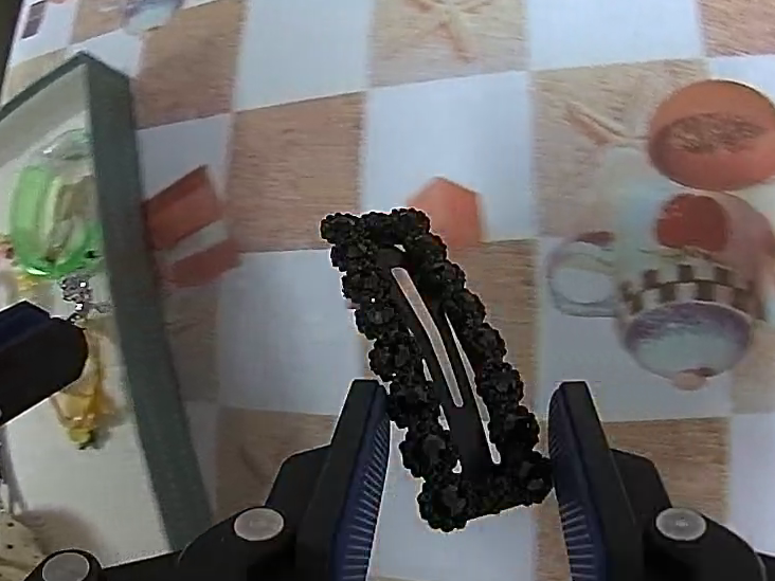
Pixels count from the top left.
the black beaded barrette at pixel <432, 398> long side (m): 0.069
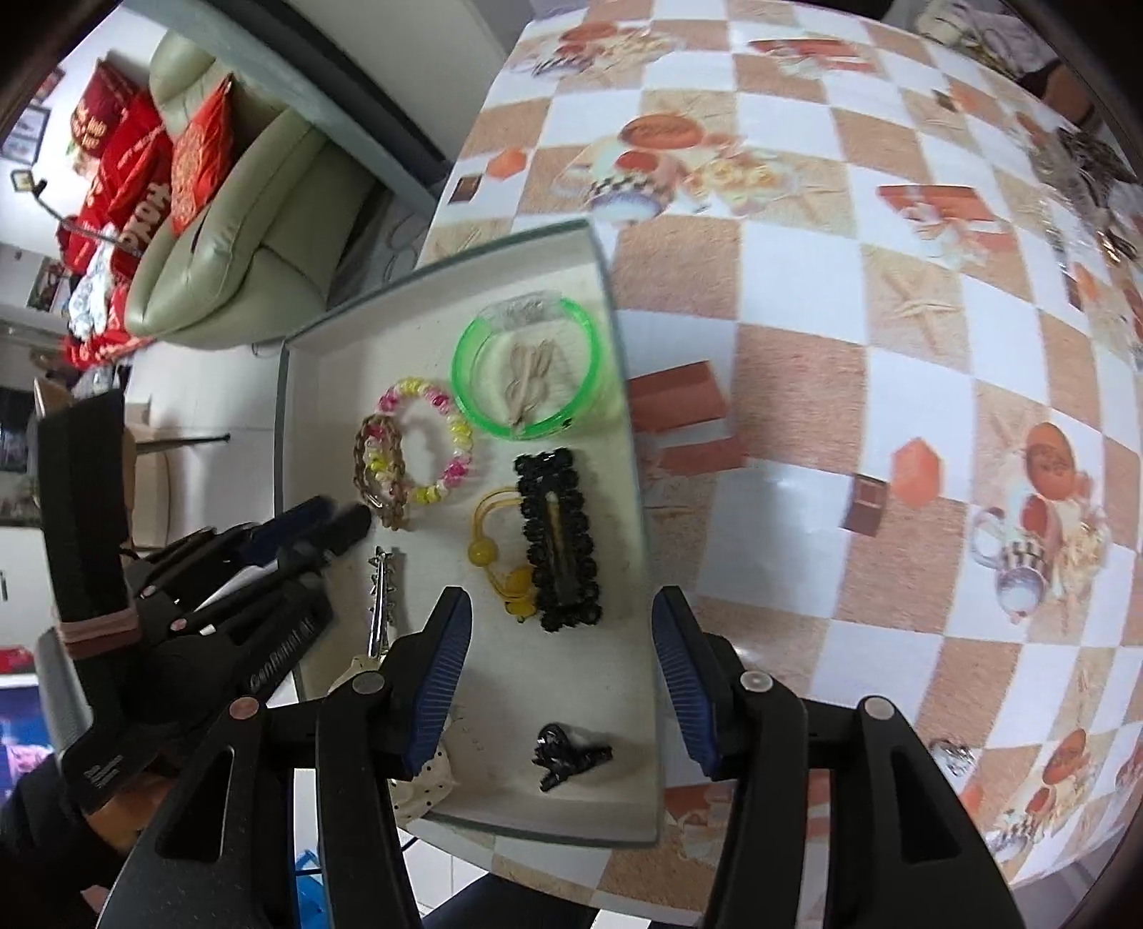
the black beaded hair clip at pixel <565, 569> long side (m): 0.080
